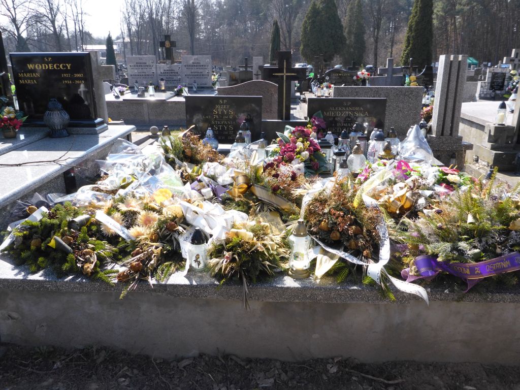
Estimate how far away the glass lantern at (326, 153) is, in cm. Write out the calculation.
Opposite edges: (319, 139), (330, 164)
True size: about 22.8 cm
Size in pixels = sqrt((330 - 319)^2 + (164 - 139)^2) = 27 px
Focal length: about 420 px
Depth = focal length * true size / size in pixels = 420 * 22.8 / 27 = 354.7 cm
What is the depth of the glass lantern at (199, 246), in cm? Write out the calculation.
Opposite edges: (198, 227), (196, 270)
True size: about 24.1 cm
Size in pixels = sqrt((198 - 196)^2 + (270 - 227)^2) = 43 px
Depth = focal length * true size / size in pixels = 420 * 24.1 / 43 = 235.4 cm
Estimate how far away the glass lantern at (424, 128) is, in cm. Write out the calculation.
Opposite edges: (419, 122), (426, 136)
True size: about 16.2 cm
Size in pixels = sqrt((426 - 419)^2 + (136 - 122)^2) = 16 px
Depth = focal length * true size / size in pixels = 420 * 16.2 / 16 = 425.2 cm
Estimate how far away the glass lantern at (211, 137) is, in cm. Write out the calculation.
Opposite edges: (203, 138), (218, 147)
True size: about 17.0 cm
Size in pixels = sqrt((218 - 203)^2 + (147 - 138)^2) = 17 px
Depth = focal length * true size / size in pixels = 420 * 17.0 / 17 = 420.0 cm
